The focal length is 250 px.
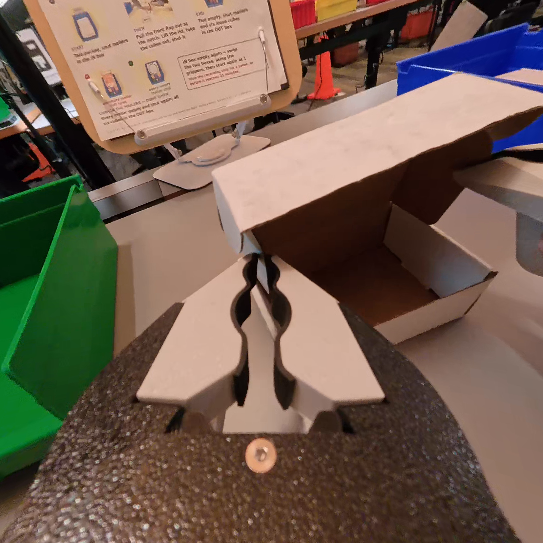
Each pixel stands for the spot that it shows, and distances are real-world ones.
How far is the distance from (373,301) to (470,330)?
0.074 meters

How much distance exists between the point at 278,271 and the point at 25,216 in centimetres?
37.8

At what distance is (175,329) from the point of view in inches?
3.26

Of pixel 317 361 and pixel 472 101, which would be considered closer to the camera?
pixel 317 361

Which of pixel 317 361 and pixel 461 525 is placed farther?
pixel 317 361

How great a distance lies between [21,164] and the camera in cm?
153.9

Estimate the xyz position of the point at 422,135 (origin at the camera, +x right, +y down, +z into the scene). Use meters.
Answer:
(0.068, -0.061, 0.120)

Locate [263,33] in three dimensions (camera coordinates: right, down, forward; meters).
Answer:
(-0.013, -0.343, 0.382)

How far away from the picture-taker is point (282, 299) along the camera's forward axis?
10.1cm

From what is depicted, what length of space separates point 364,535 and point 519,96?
0.591 ft

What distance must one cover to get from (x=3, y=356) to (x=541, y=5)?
16.138ft

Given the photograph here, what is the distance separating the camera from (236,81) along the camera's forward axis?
1.286 feet

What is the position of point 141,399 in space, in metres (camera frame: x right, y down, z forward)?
(-0.033, 0.033, 0.061)

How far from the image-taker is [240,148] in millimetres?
549

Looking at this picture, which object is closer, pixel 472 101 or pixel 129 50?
pixel 472 101

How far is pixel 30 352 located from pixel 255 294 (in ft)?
0.503

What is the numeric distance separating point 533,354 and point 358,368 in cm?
19.9

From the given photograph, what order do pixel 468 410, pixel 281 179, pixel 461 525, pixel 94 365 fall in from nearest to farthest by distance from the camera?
1. pixel 461 525
2. pixel 281 179
3. pixel 468 410
4. pixel 94 365

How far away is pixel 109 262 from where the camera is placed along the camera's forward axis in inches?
12.28

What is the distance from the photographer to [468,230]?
27.8 cm

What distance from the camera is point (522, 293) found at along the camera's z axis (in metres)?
0.217

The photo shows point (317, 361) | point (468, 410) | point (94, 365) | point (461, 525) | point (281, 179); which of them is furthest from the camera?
point (94, 365)

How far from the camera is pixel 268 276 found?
0.127 metres
